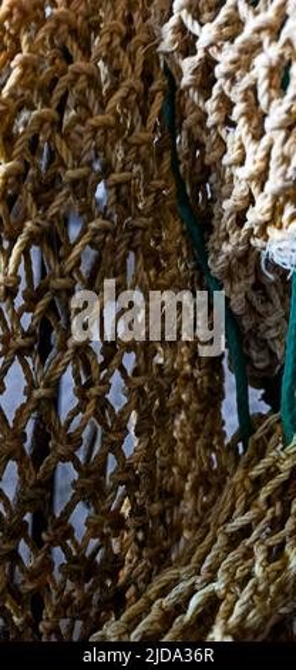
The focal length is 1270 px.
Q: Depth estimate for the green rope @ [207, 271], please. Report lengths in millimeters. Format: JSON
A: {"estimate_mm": 1178}
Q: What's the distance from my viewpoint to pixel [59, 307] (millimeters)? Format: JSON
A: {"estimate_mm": 1118}
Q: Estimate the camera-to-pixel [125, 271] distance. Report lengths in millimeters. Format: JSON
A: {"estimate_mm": 1137}
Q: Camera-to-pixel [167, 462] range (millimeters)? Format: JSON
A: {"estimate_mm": 1221}
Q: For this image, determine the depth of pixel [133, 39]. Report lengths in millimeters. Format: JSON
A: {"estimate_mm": 1136}
